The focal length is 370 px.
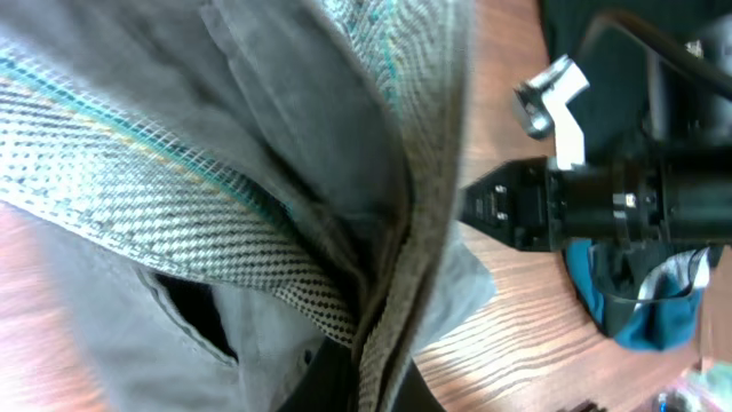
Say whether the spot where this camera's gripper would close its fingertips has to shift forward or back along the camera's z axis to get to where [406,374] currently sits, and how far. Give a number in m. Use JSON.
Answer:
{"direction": "back", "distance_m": 0.030}

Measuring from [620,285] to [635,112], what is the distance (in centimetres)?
23.0

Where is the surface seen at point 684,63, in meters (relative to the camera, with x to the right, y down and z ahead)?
(0.168, -0.076, 0.194)

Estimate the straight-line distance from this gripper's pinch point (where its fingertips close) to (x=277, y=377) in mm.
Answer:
152

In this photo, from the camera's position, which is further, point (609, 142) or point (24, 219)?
point (609, 142)

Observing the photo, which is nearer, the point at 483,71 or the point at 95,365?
the point at 95,365

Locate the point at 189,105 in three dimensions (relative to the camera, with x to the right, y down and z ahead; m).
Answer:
(-0.088, -0.050, 0.182)

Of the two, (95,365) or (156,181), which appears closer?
(156,181)

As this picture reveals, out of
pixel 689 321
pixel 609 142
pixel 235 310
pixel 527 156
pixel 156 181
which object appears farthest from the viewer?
pixel 689 321

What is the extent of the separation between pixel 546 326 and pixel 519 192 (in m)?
0.267

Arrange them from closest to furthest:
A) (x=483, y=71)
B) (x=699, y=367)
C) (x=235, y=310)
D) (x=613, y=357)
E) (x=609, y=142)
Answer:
1. (x=235, y=310)
2. (x=483, y=71)
3. (x=609, y=142)
4. (x=613, y=357)
5. (x=699, y=367)

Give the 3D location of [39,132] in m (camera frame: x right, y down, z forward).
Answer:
(-0.138, -0.032, 0.155)

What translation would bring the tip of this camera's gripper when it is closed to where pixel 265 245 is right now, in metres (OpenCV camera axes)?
(-0.055, -0.012, 0.111)

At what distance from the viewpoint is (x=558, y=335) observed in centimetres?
46.2

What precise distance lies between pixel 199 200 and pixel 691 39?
10.73 inches

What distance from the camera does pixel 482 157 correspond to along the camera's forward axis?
0.372 metres

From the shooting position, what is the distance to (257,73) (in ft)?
0.643

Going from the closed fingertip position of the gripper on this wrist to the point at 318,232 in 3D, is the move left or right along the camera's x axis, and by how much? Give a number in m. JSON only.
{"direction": "left", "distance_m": 0.028}

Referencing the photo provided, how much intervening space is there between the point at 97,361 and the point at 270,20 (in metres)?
0.213

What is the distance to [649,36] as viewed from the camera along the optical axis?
20.6cm

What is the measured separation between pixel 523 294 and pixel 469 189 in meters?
0.186

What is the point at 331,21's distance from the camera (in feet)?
0.707

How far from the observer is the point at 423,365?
0.349 meters

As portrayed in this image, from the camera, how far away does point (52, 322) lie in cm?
20.5

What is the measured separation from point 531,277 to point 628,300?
0.559 ft

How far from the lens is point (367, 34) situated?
226 millimetres

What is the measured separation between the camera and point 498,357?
405 millimetres
